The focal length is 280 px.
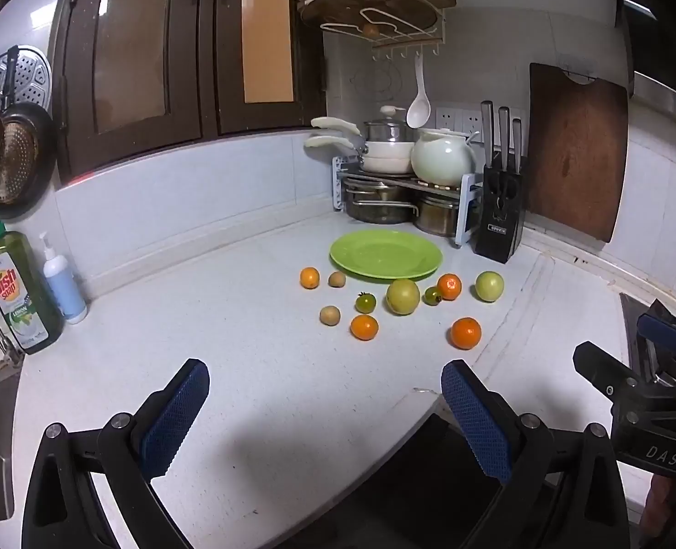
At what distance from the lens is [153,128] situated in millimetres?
473

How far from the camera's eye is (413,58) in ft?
1.877

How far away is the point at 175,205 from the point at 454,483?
673 millimetres

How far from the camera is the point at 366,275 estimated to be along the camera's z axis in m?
0.464

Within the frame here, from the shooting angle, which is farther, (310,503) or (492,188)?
(492,188)

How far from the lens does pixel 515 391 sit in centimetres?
25.9

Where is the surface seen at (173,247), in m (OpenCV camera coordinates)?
(-0.359, -0.062, 0.543)

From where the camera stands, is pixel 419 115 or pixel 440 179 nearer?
pixel 440 179

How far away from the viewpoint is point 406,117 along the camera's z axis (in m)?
0.657

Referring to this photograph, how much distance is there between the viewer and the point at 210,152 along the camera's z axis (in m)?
0.539

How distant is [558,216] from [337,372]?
633 millimetres

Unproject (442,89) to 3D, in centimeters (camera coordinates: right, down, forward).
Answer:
(30.0, -52.3, 63.2)

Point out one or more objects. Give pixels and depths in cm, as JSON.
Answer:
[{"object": "black knife block", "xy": [500, 218], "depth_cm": 51.6}, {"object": "pot rack", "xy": [466, 208], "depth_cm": 54.7}, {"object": "green plate", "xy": [386, 255], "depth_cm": 56.3}]

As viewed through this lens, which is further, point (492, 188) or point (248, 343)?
point (492, 188)

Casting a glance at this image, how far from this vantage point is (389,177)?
666 millimetres

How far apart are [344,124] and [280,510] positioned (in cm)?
75.7

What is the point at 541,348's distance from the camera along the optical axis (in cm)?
31.2

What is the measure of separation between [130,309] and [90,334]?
0.303 ft
